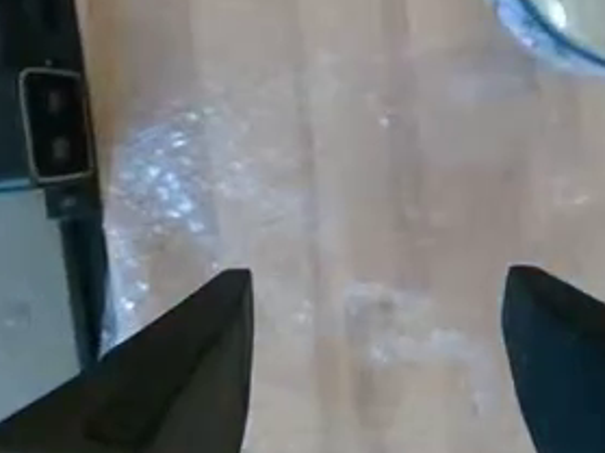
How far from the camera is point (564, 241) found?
11.05 inches

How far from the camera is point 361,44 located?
28.0 cm

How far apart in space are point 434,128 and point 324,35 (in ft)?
0.192

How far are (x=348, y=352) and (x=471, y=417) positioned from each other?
0.058 metres

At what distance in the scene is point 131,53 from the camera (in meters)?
0.294

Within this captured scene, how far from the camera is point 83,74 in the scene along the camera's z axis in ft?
0.978

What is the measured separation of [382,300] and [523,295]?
19.9 centimetres

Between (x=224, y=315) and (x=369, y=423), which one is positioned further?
(x=369, y=423)

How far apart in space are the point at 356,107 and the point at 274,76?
36mm

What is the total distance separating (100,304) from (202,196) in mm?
67

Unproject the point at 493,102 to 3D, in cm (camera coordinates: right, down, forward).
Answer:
(7.6, -4.9, 27.6)

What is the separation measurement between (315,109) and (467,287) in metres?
0.096

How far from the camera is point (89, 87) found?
0.980ft

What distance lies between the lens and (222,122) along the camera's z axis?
11.53 inches

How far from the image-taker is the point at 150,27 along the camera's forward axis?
0.956ft

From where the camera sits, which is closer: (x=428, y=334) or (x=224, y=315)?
(x=224, y=315)

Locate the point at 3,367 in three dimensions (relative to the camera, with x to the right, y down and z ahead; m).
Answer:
(-0.492, 0.230, 1.183)

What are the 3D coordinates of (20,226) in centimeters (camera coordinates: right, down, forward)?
(-45.4, -0.1, 114.6)

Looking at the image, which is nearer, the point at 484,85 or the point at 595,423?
the point at 595,423

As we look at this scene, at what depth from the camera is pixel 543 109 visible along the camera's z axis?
0.899ft

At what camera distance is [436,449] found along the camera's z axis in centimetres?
30.1
